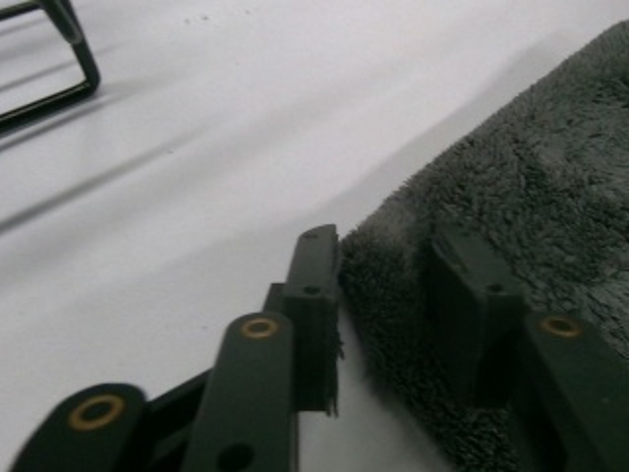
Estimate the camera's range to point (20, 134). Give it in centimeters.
12 centimeters.

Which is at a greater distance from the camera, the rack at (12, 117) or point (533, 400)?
The more distant is the rack at (12, 117).

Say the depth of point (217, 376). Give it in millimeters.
That's 57 millimeters.

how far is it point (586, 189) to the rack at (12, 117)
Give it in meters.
I get 0.16 meters.

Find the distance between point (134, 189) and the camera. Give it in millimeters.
Its depth is about 120 millimeters.

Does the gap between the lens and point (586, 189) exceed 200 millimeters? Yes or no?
No.

